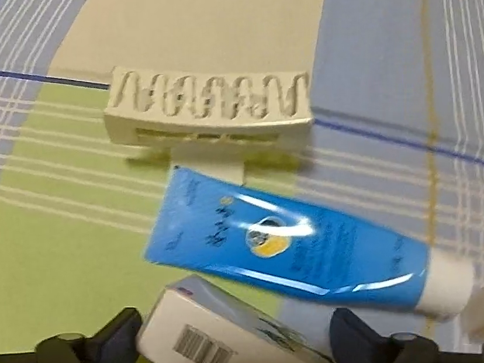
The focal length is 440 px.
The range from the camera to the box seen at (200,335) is 12 cm.
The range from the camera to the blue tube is 19 cm.
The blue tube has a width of 4 cm.
